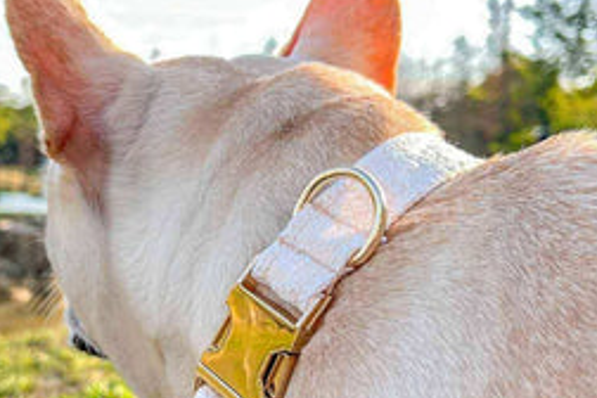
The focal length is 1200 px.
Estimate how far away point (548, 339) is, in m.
0.359
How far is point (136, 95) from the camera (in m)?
0.523
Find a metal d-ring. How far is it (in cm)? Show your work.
Location: (375, 207)
Edges: (325, 169), (380, 240)
Apparent span = sqrt((380 - 325)^2 + (240 - 169)^2) = 90 px
Physical span ≈ 3.0 cm
Distance = focal length * physical span / apparent span = 1200 * 3.0 / 90 = 40.0 cm
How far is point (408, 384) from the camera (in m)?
0.374
